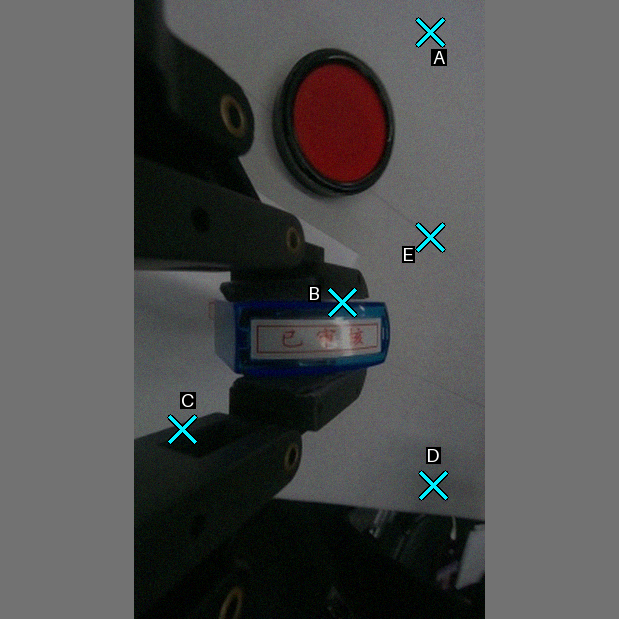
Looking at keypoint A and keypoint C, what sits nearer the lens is keypoint C.
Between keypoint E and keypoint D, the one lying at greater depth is keypoint D.
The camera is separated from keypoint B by 88 mm.
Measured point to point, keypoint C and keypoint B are 52 mm apart.
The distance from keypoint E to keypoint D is 212 mm.
